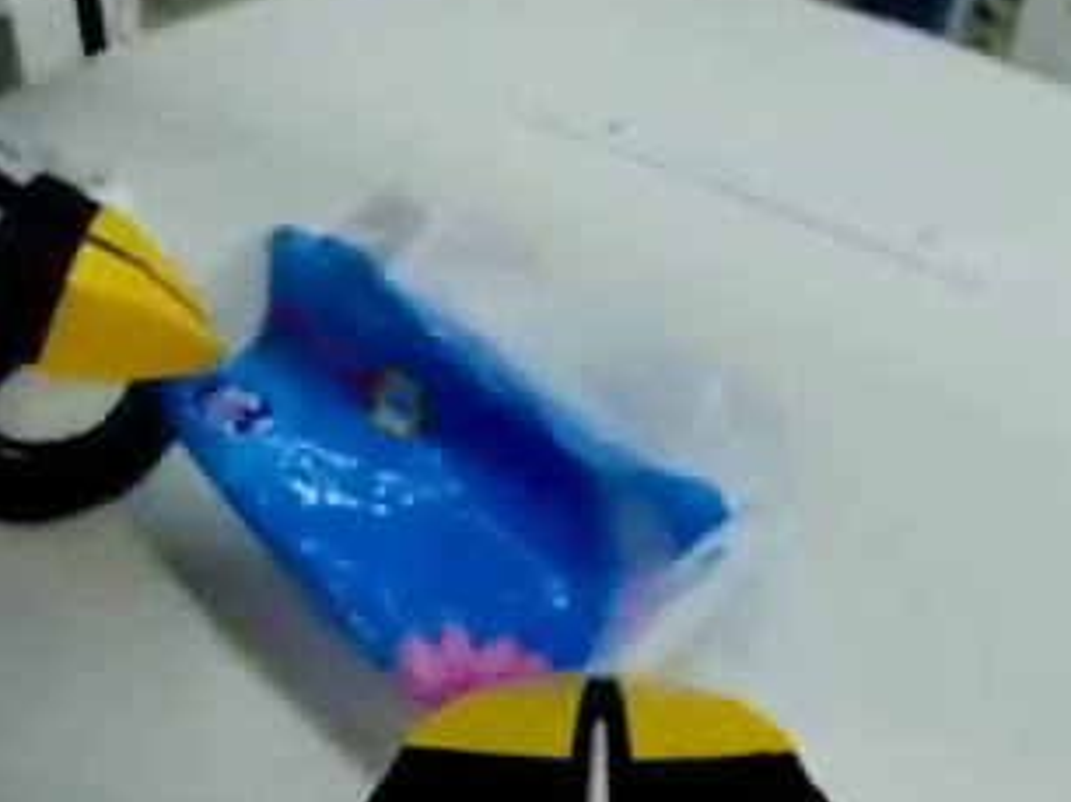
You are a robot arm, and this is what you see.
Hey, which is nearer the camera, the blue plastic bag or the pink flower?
The pink flower
